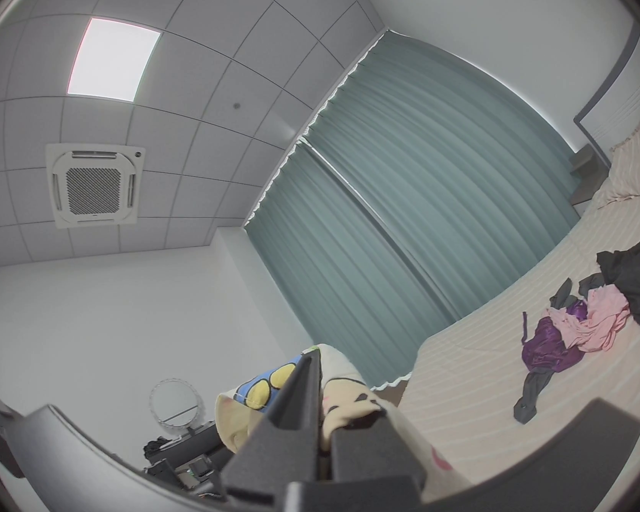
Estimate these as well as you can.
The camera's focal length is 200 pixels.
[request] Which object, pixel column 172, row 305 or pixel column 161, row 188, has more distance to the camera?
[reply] pixel column 172, row 305
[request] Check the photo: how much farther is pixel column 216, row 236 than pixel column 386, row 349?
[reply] 2.6 ft
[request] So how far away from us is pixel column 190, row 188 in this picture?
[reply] 6.2 ft
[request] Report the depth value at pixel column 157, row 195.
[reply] 5.5 ft
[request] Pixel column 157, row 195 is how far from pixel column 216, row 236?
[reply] 3.6 ft
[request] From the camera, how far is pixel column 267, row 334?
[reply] 7.2 ft
